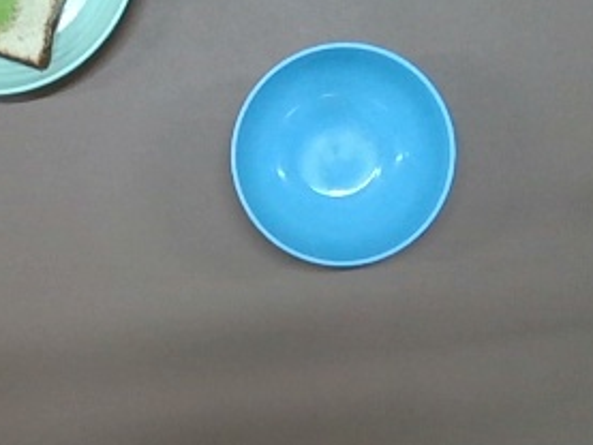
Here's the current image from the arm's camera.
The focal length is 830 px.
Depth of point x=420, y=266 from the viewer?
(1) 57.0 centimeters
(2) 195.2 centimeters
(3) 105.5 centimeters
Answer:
(1) 57.0 centimeters
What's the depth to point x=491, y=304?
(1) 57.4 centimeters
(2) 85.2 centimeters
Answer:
(1) 57.4 centimeters
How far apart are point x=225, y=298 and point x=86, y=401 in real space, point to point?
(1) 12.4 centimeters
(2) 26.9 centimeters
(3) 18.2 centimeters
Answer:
(1) 12.4 centimeters
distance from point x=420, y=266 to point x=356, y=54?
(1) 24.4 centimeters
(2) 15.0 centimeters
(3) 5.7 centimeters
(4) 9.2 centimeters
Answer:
(2) 15.0 centimeters
